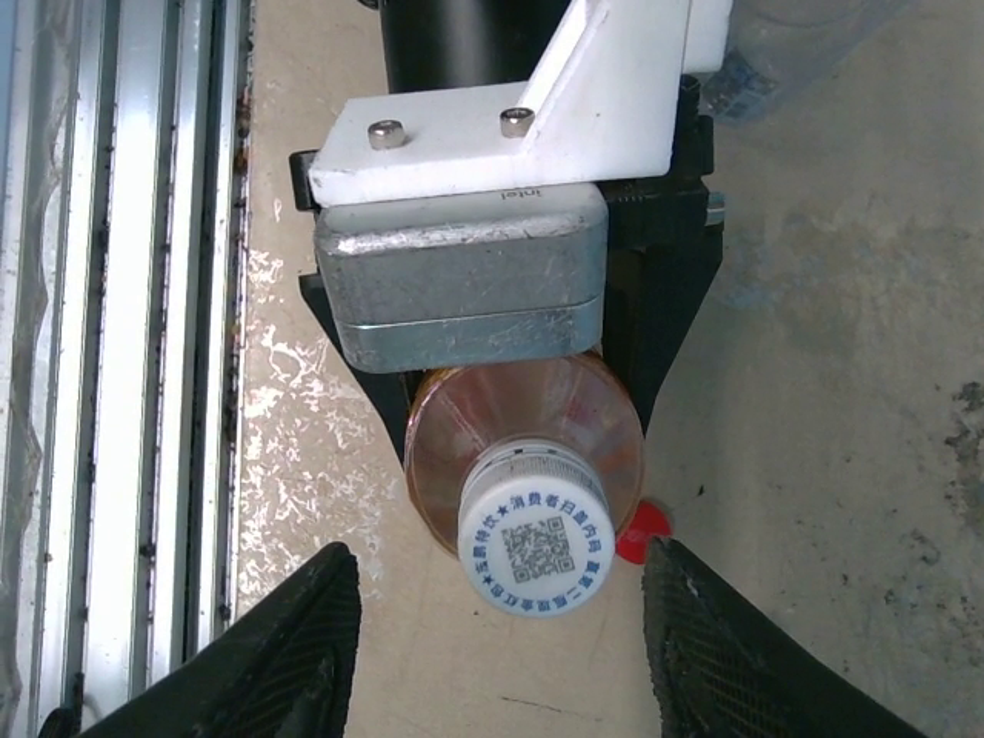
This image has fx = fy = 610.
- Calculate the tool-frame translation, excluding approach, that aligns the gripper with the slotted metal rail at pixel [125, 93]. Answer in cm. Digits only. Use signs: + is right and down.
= (-18.9, -5.5)
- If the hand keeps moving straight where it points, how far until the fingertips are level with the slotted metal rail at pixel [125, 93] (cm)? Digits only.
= 25.7
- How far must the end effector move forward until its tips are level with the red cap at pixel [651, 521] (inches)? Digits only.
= 6.2
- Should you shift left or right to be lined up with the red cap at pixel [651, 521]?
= right
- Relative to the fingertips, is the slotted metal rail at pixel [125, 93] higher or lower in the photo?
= higher
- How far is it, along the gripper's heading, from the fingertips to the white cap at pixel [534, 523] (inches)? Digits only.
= 0.5
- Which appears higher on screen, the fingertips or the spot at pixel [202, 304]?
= the spot at pixel [202, 304]
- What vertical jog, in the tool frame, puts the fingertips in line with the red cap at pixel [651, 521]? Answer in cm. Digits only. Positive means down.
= 13.2
